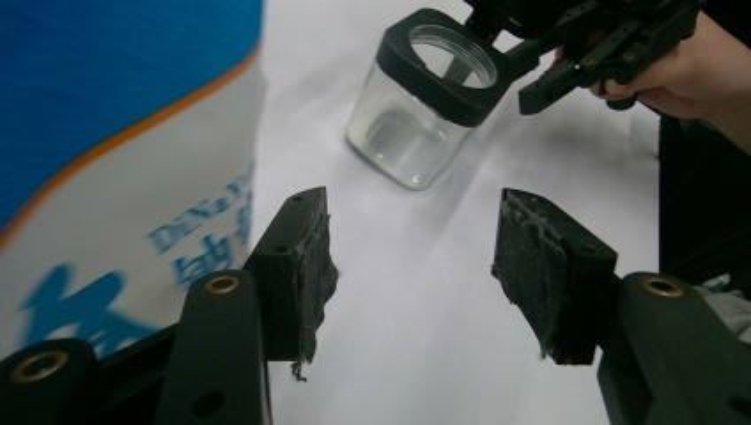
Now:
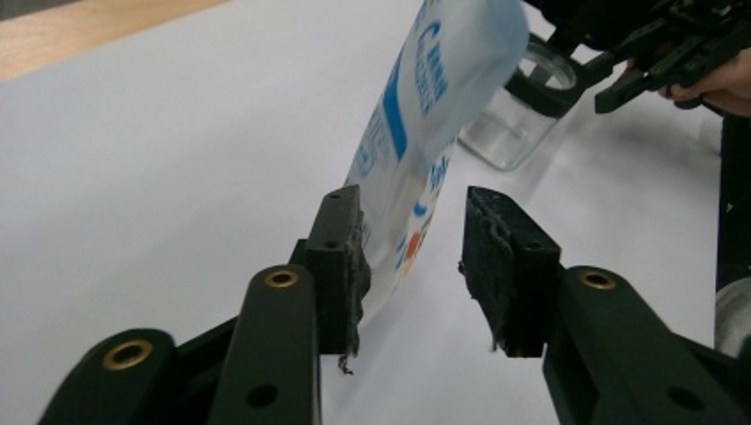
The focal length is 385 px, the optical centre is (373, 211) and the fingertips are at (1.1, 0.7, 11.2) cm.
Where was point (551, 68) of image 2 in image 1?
[469, 60]
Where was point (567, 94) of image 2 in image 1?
[488, 94]
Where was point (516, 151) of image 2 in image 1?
[432, 163]
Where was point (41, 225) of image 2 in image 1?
out of view
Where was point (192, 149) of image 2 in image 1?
out of view
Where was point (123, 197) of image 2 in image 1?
out of view
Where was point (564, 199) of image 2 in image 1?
[488, 218]
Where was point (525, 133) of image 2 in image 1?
[443, 137]
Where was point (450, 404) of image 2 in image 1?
out of view
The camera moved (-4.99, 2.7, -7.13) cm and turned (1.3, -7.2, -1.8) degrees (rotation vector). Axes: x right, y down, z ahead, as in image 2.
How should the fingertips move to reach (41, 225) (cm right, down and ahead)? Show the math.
Same point in image 1: out of view, so can't triangulate
Depth by eye ≈ 20.1 cm
Right of the camera ≈ -17.6 cm
Down from the camera ≈ 0.7 cm
Offset = (right, down, depth) − fingertips = (-17.6, 0.7, 20.1) − (1.1, 0.7, 11.2) = (-18.7, 0.0, 8.9) cm
Between the fingers? no
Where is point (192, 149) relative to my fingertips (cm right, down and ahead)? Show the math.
Same point in image 1: out of view, so can't triangulate
Depth by eye ≈ 25.6 cm
Right of the camera ≈ -12.2 cm
Down from the camera ≈ -4.2 cm
Offset = (right, down, depth) − fingertips = (-12.2, -4.2, 25.6) − (1.1, 0.7, 11.2) = (-13.3, -4.9, 14.4) cm
Between the fingers? no
